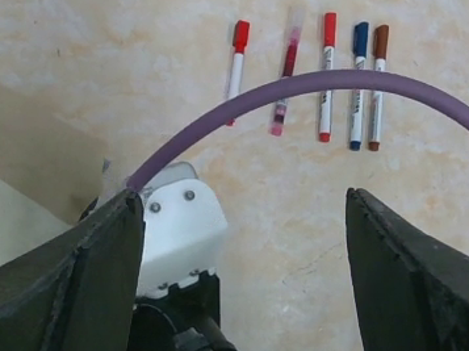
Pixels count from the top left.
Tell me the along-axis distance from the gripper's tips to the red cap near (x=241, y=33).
about 0.314 m
